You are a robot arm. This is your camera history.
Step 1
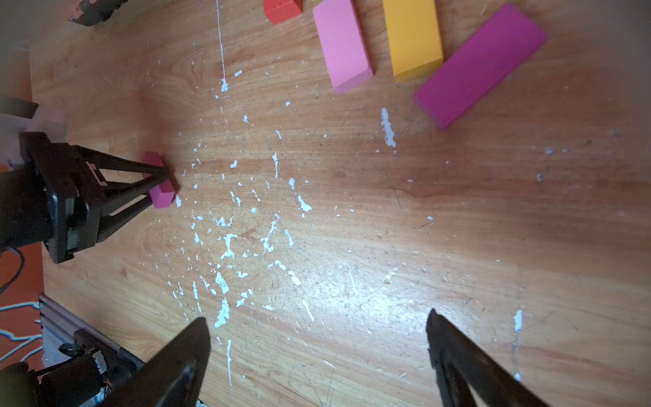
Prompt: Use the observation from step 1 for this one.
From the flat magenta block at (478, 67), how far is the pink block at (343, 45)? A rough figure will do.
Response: 9 cm

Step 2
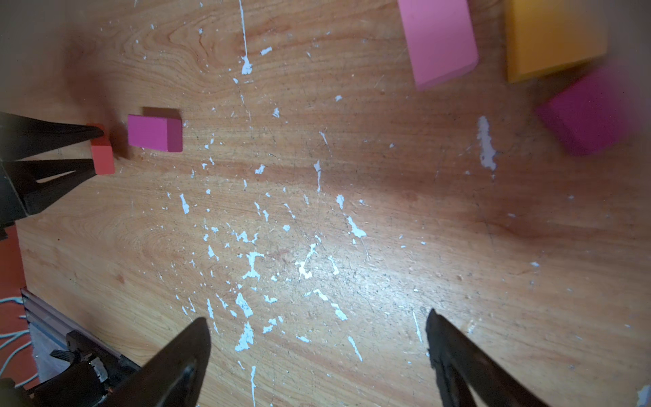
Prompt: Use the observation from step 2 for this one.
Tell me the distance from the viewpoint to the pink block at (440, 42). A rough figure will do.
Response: 12 cm

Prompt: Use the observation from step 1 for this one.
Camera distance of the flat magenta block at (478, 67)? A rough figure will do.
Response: 13 cm

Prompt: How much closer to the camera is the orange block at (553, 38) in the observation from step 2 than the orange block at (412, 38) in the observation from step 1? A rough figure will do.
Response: 4 cm

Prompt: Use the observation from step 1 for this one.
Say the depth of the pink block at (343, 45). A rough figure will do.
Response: 17 cm

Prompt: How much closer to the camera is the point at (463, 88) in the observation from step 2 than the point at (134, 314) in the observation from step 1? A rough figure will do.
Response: 21 cm

